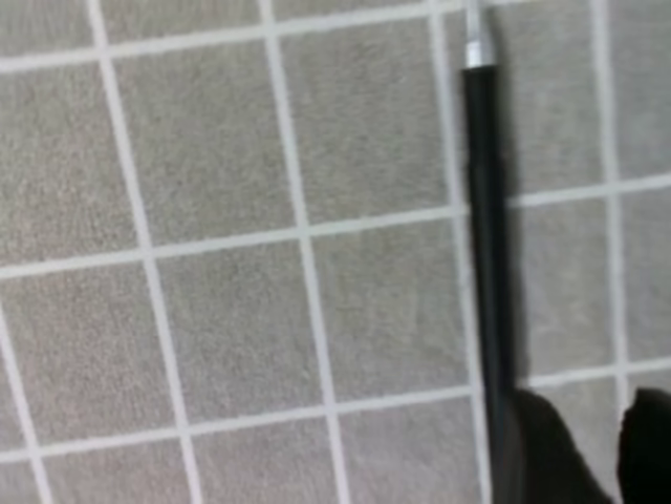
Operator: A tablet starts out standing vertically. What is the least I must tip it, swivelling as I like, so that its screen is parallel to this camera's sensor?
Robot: Roughly 78 degrees.
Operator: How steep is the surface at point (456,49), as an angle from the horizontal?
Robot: Roughly 0 degrees.
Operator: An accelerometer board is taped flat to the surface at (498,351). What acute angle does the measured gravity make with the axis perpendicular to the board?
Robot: Roughly 7 degrees.
